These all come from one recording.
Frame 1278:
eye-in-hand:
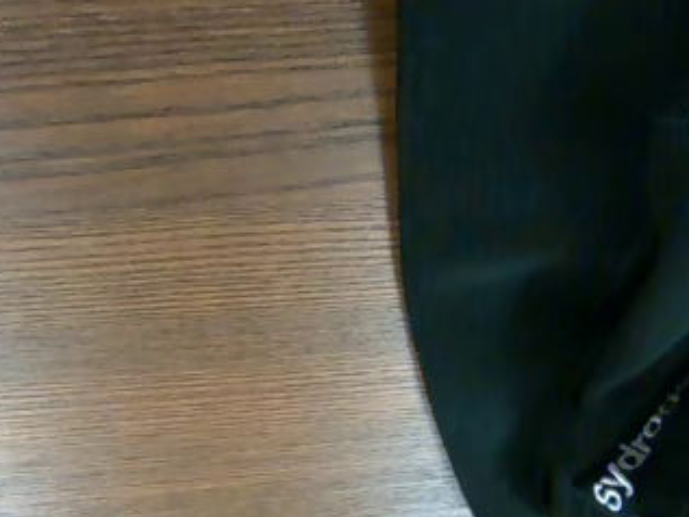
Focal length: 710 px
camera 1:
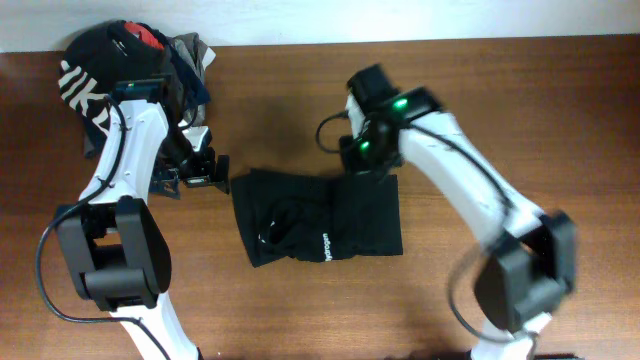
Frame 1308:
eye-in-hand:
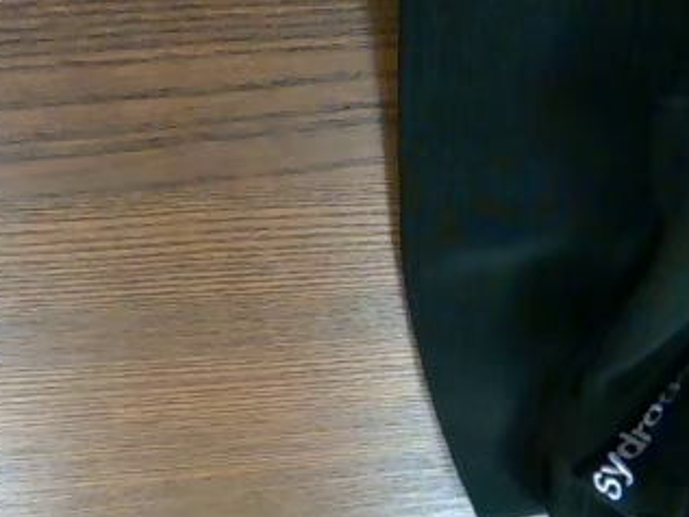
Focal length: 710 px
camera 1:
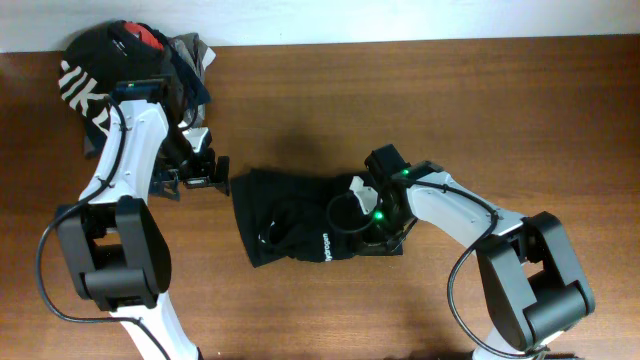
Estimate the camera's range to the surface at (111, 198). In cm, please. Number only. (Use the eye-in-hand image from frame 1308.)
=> 16.0
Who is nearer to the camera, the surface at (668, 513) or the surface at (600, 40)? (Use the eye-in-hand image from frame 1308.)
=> surface at (600, 40)
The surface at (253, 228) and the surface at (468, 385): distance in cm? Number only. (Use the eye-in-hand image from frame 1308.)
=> 8.2
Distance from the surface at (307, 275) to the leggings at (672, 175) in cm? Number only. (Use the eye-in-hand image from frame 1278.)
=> 8.5
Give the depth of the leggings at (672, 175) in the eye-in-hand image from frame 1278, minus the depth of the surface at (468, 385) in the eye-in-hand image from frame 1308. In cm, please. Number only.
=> -6.4
